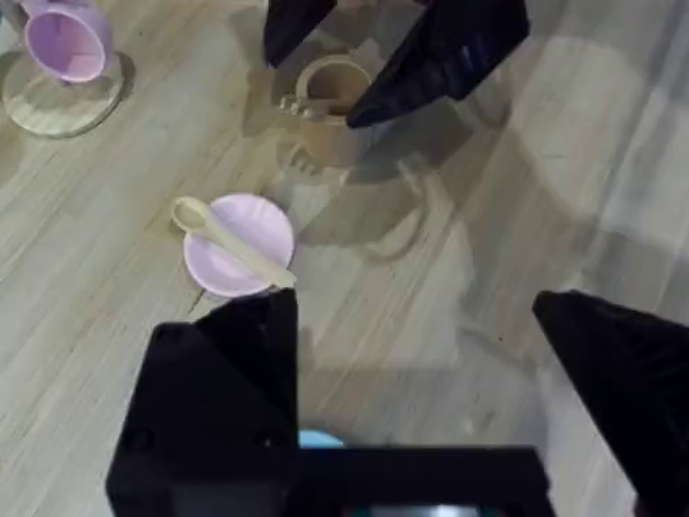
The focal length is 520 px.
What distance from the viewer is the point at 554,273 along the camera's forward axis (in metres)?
0.380

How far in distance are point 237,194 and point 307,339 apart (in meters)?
0.118

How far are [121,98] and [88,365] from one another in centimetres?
22.1

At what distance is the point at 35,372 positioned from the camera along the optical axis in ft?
1.133

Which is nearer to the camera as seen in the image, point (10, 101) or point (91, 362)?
point (91, 362)

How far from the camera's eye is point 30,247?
0.376 m

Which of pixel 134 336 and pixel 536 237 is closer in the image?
pixel 134 336

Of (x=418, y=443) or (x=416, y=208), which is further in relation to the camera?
(x=416, y=208)

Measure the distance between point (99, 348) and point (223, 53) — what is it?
26.2cm

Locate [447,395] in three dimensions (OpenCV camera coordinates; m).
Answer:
(0.067, 0.090, 0.350)

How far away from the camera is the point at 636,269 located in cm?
38.3

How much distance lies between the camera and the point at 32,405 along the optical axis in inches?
13.30

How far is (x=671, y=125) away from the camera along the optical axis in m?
0.423

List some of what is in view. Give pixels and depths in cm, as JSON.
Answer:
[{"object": "small round pale-pink plate", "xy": [253, 229], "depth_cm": 38.0}]

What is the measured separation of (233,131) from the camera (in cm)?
41.4

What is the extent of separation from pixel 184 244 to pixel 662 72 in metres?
0.399

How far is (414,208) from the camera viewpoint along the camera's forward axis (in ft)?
1.296

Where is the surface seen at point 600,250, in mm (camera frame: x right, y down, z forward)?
(180, -5, 387)
